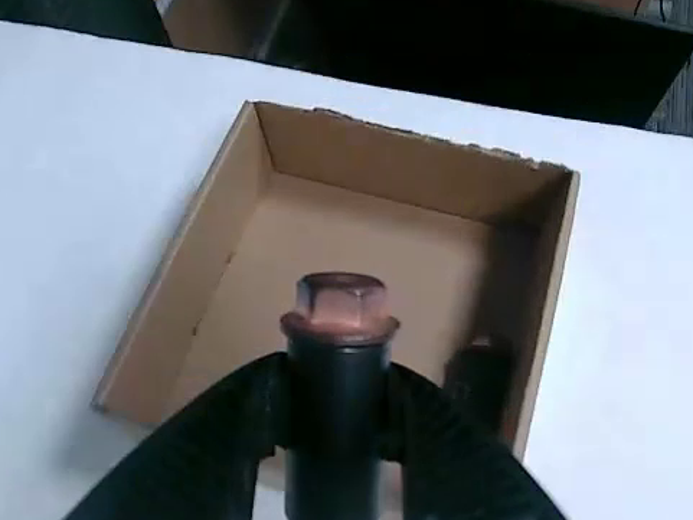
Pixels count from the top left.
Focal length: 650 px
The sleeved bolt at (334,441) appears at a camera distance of 12 cm.
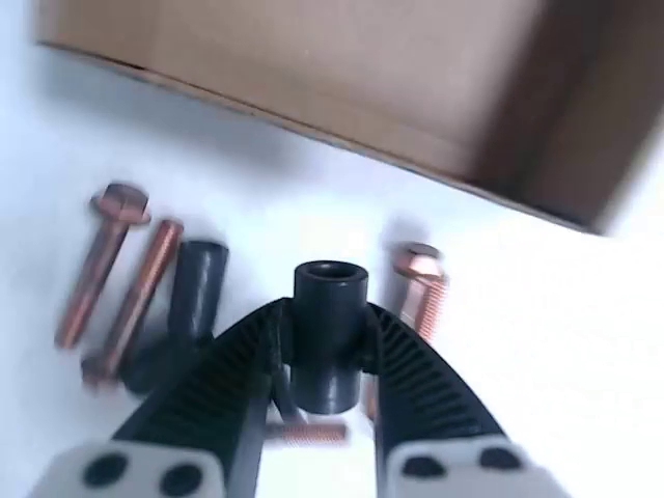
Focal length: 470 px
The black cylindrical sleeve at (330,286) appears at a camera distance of 12 cm.
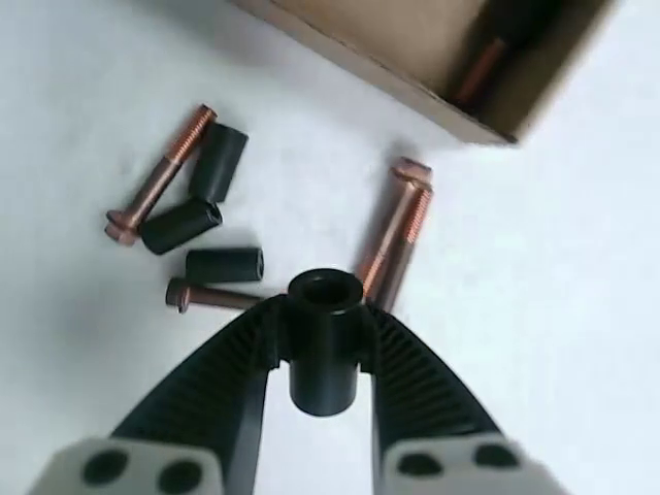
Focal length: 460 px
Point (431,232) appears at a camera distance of 22 cm.
